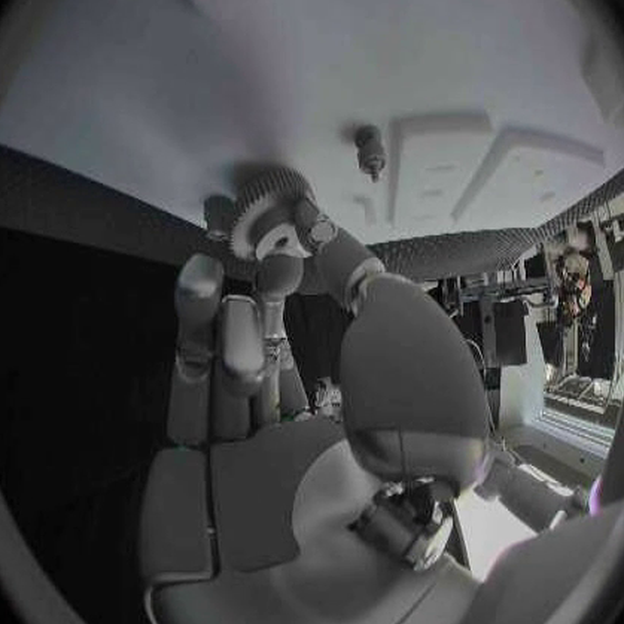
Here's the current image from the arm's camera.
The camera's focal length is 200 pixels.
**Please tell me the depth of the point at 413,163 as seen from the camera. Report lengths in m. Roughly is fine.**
0.09 m

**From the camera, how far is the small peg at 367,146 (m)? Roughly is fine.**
0.08 m

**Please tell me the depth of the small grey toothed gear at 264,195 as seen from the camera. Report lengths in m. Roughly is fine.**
0.10 m

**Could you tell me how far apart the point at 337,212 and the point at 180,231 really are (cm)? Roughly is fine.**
15 cm

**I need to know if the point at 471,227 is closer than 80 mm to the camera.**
no

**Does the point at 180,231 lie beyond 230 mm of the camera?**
no

